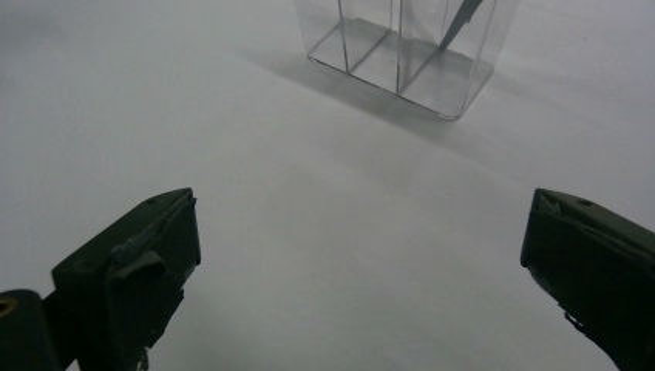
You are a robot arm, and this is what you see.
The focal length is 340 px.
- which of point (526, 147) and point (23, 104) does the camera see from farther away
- point (23, 104)
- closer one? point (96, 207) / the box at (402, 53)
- the box at (402, 53)
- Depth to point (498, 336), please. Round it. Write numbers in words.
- six inches
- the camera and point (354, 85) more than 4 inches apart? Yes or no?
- yes
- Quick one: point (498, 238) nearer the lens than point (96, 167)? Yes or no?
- yes
